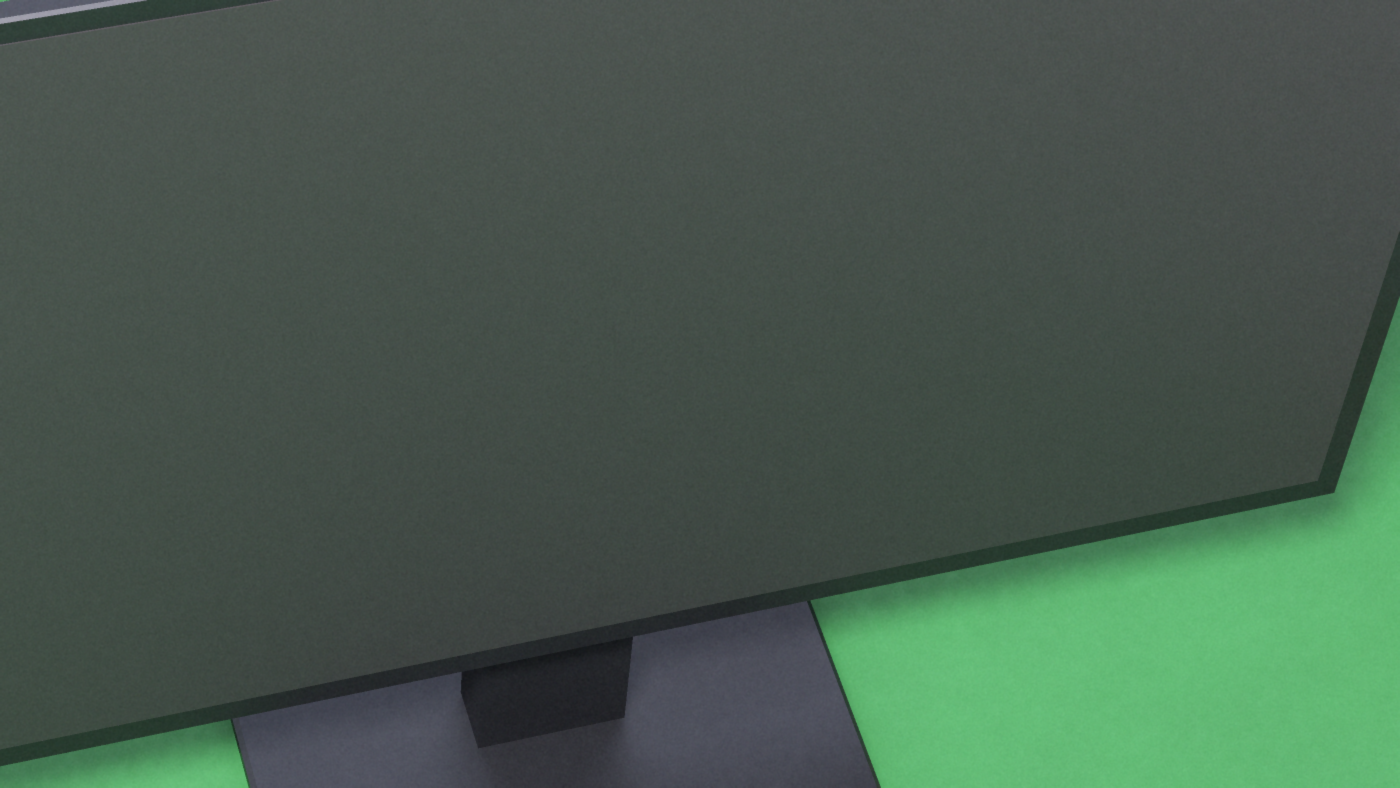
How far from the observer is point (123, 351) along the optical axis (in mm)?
1186

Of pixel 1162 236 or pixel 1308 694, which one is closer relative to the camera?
pixel 1162 236

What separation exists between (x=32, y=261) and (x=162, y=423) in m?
0.094

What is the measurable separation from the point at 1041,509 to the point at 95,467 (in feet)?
1.161

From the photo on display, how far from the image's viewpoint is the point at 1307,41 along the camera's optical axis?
48.64 inches

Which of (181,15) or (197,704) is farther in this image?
(197,704)

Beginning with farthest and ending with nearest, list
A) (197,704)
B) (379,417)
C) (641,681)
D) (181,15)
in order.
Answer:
(641,681) → (197,704) → (379,417) → (181,15)

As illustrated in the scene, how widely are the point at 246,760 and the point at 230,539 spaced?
17.5 centimetres

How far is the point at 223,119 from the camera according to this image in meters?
1.118

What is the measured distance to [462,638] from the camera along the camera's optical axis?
1359 mm

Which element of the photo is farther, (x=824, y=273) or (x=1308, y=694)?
(x=1308, y=694)

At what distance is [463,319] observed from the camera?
1.221 metres

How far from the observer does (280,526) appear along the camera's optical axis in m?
1.278

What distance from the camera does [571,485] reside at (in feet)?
4.289

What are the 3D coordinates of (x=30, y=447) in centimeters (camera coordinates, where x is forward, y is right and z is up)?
(120.9, -20.3, -1.6)

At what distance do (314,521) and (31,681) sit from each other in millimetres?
111

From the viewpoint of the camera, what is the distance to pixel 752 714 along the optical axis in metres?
1.454

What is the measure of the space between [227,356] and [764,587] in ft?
0.860

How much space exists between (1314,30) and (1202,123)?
0.047m

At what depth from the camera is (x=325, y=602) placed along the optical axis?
1.319 m

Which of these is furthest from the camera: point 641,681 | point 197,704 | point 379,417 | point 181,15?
point 641,681

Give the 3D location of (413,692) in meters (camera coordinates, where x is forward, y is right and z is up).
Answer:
(1.450, -0.104, -0.109)

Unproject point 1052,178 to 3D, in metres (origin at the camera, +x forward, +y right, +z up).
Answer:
(1.252, 0.111, 0.068)
